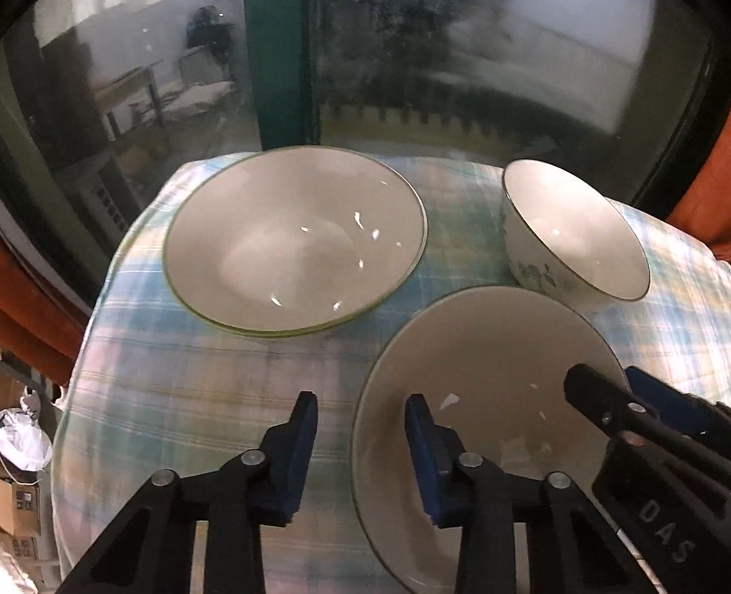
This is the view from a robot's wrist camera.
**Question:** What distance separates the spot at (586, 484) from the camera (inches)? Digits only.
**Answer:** 3.6

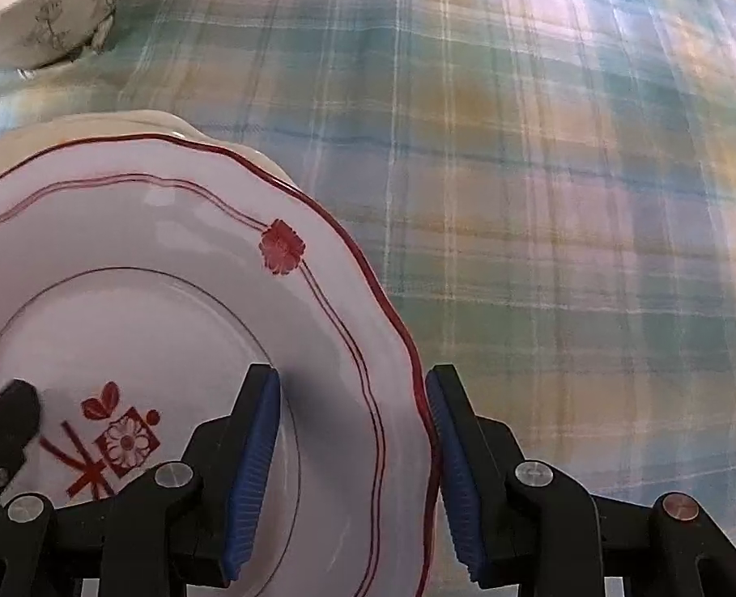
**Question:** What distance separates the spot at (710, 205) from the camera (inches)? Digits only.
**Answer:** 8.0

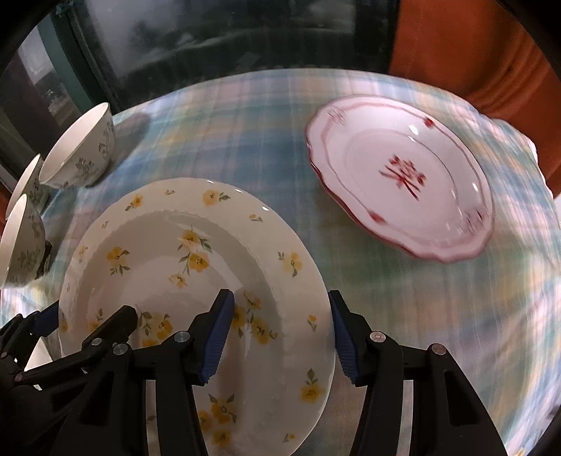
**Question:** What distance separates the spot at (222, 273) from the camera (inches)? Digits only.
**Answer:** 5.0

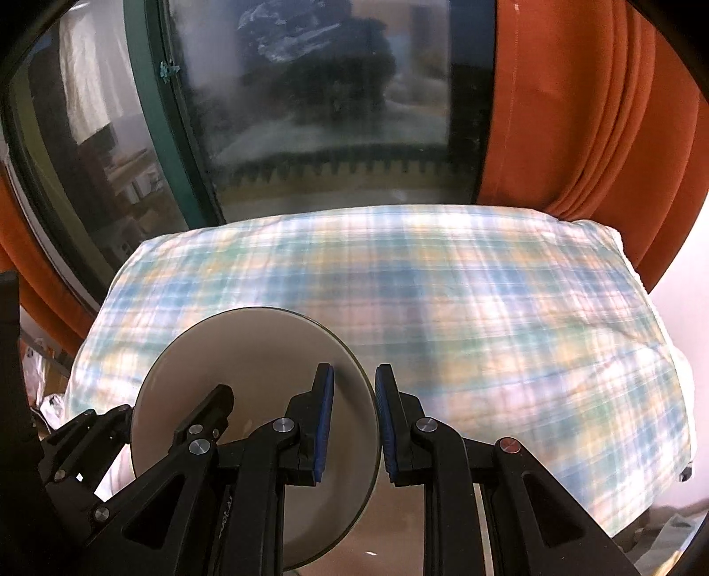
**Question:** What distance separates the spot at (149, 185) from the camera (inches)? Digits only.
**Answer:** 30.5

